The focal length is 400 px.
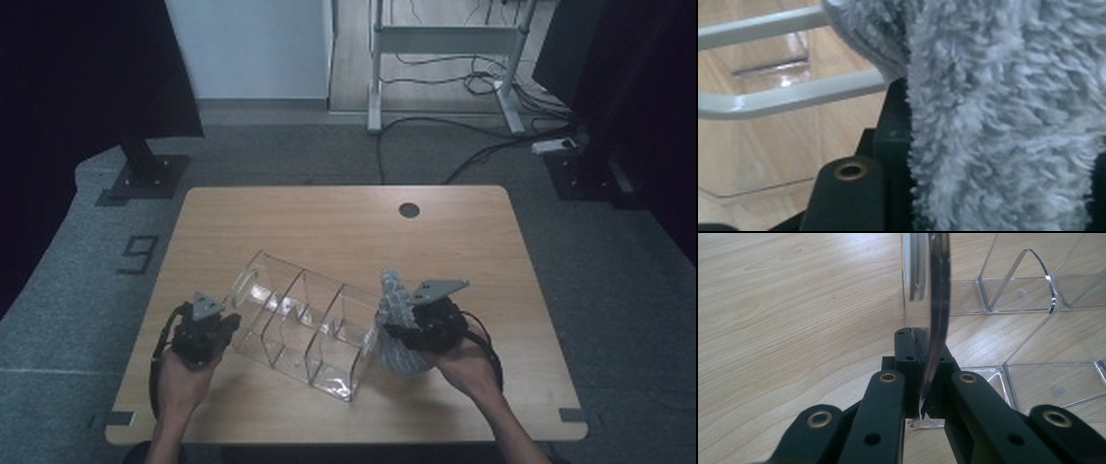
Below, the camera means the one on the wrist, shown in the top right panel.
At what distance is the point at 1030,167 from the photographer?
0.07 meters

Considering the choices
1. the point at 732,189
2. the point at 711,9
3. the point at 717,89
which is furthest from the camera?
the point at 711,9

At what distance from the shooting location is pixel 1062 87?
0.206ft

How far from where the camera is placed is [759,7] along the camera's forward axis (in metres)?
0.27

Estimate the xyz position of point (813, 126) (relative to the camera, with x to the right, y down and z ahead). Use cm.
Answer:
(-4.8, 0.6, 23.0)

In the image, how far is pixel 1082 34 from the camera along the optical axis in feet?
0.20

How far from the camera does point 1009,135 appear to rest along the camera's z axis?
0.07 m

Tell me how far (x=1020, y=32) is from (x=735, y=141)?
20.5cm

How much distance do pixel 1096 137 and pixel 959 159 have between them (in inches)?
0.96

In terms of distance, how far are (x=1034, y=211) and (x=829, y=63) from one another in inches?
7.67

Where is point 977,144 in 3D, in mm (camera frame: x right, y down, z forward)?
(13, 5, 68)

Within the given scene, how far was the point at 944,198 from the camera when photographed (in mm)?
74

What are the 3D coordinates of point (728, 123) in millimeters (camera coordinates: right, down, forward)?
(-97, 4, 238)

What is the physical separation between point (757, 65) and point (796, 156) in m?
0.07

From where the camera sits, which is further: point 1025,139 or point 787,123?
point 787,123

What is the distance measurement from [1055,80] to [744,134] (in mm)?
205

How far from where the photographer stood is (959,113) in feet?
0.23

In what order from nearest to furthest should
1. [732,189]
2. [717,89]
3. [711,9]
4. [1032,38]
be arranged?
1. [1032,38]
2. [732,189]
3. [717,89]
4. [711,9]

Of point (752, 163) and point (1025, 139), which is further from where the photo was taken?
point (752, 163)

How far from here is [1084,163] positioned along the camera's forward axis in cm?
6.9

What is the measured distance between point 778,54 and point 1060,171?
218 mm

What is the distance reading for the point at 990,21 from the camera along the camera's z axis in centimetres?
6.2

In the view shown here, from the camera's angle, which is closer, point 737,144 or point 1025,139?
point 1025,139
